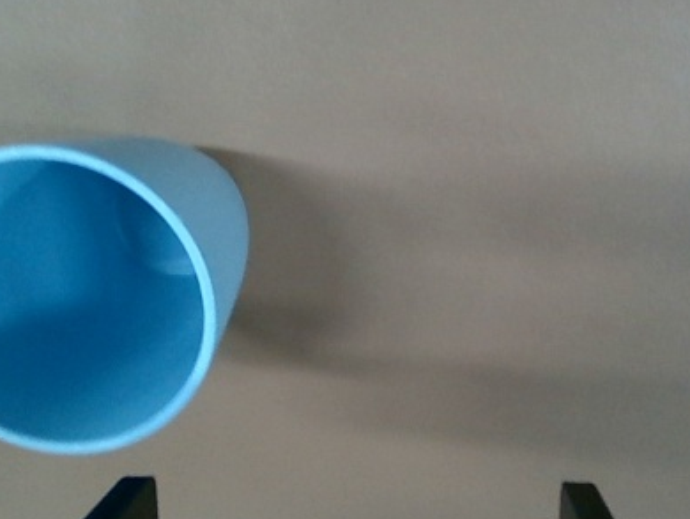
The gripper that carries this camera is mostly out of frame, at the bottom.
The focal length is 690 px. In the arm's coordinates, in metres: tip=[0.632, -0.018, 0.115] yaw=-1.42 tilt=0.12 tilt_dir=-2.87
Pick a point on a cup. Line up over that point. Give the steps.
Cup: pixel (61, 300)
Going straight down, the gripper lands at: (375, 325)
Gap right in the image ≈ -0.104 m
Gap up in the image ≈ 0.026 m
Image right, in the arm's axes = (cos(yaw), sin(yaw)) = (cos(-1.42), sin(-1.42)) = (0.150, -0.989)
Image up, in the arm's axes = (-sin(yaw), cos(yaw)) = (0.989, 0.150)
Move = gap right · image right + gap up · image up = -0.104 · (0.150, -0.989) + 0.026 · (0.989, 0.150) = (0.010, 0.107) m
Target = tip + move = (0.632, -0.018) + (0.010, 0.107) = (0.642, 0.089) m
Distance to move = √(0.010² + 0.107²) = 0.107 m
Lined up before the move (within 0.02 m)? 0.107 ≥ 0.02, so no
